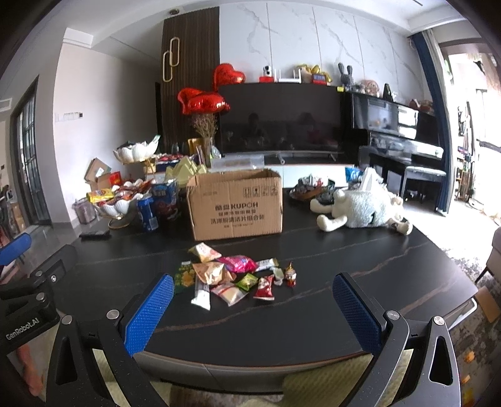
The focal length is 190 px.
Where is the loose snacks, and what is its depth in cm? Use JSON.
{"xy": [247, 282], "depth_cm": 33.9}
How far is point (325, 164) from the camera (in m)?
1.56
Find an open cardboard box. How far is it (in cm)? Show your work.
Location: (236, 205)
Edges: (188, 208), (282, 200)
Apparent size = √((282 - 188)² + (208 - 200)²) = 94 px
True size ≈ 23.1 cm
Distance = focal length × true size / apparent size = 190 × 23.1 / 94 = 46.7 cm
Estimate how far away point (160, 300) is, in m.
0.09
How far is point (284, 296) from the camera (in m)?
0.32
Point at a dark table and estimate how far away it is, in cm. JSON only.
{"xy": [359, 250], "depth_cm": 41.9}
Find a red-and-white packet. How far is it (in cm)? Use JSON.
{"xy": [265, 286], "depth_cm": 32.1}
